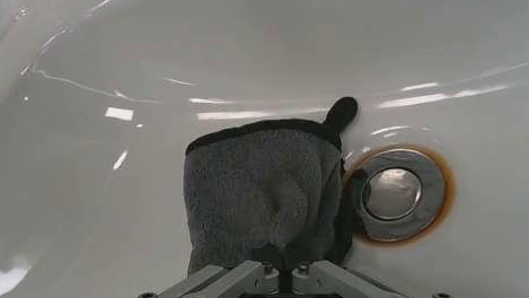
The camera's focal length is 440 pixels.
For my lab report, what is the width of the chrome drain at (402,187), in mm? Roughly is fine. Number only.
50

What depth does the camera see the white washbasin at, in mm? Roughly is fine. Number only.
311

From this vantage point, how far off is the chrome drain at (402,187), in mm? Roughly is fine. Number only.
248

